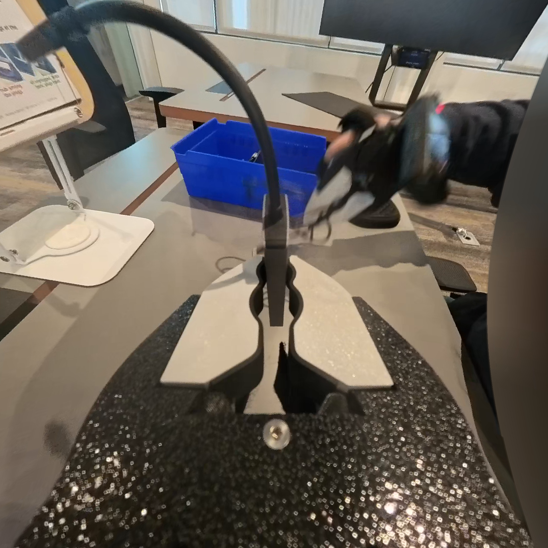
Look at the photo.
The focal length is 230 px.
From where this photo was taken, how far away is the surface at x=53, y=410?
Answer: 23.0 cm
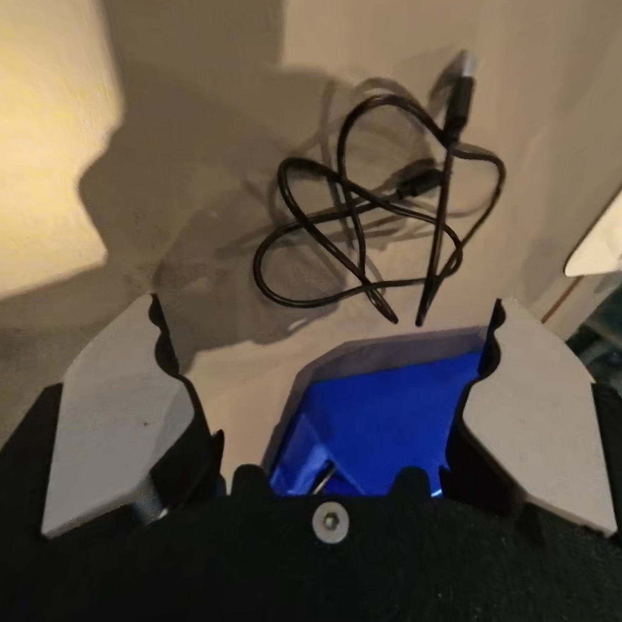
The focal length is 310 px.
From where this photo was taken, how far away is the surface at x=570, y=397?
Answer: 7.0 cm
